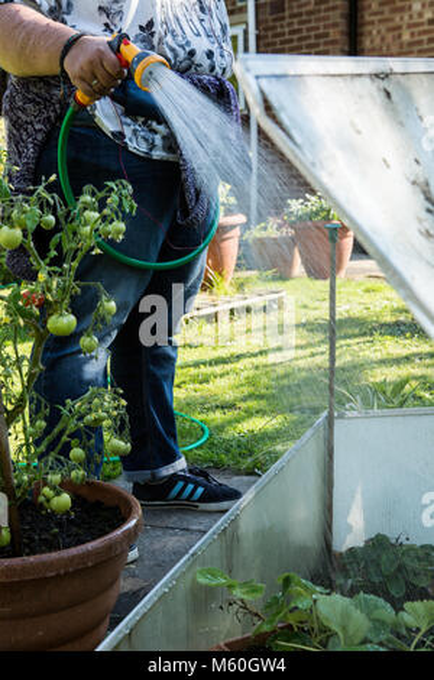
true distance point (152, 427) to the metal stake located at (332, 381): 2.4 ft
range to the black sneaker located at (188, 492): 9.9 ft
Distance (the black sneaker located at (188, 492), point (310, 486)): 2.8 ft
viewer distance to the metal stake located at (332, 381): 7.6 ft
